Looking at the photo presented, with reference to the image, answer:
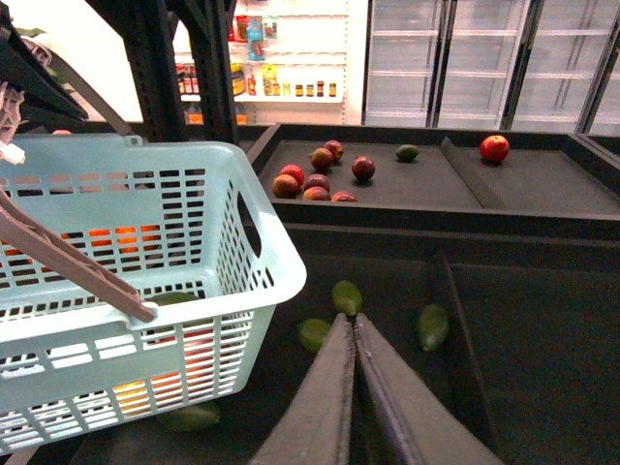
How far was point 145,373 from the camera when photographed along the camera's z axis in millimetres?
309

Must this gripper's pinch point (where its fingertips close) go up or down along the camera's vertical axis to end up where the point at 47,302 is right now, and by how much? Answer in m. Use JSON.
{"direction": "down", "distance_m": 0.062}

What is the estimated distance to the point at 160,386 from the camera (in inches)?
13.38

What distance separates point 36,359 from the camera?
0.829 ft

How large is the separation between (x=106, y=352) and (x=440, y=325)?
0.534 metres

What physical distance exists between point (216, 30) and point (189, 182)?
1.433 ft

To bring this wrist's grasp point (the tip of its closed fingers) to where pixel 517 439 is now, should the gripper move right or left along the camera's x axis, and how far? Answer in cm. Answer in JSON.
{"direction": "right", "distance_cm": 3.1}

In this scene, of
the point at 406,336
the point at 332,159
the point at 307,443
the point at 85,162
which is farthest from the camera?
the point at 332,159

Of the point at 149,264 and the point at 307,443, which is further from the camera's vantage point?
the point at 149,264

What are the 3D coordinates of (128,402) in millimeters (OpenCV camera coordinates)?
(-159, 144, 333)

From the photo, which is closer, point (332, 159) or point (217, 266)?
point (217, 266)

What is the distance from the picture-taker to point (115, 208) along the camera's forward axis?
18.74 inches

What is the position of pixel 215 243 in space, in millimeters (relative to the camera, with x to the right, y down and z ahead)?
(-130, 9, 530)

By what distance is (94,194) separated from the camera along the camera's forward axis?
459mm

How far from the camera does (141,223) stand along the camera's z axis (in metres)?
0.497

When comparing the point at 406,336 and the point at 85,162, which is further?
the point at 406,336

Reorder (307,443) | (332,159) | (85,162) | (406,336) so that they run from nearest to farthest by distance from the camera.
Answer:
(307,443)
(85,162)
(406,336)
(332,159)

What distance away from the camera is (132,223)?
0.493m

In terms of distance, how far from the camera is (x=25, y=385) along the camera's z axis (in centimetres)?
26.8

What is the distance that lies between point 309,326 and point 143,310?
41.3cm

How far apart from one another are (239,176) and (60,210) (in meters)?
0.219

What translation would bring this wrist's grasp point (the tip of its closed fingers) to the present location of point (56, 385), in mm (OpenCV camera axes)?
(-193, 86, 179)

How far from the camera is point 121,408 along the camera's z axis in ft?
1.103

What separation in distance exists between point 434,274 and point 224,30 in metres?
0.667

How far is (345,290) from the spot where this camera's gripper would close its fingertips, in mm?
648

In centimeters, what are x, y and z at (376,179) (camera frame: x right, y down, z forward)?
(21.7, -19.0, 127.1)
